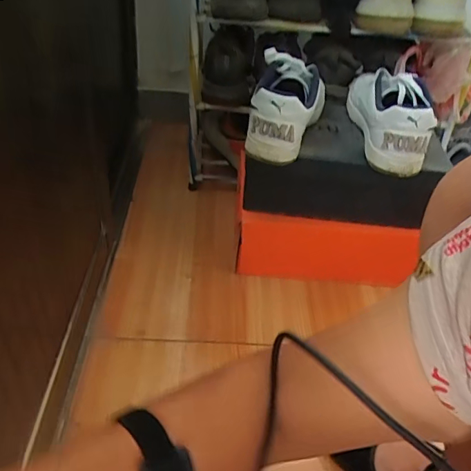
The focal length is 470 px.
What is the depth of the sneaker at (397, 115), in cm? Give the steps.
Opposite edges: (384, 68), (384, 172)
True size across the view ≈ 17.1 cm
Size in pixels = 172 − 68 = 104 px
Distance from the camera = focal length × true size ÷ size in pixels = 470 × 17.1 ÷ 104 = 77.3 cm
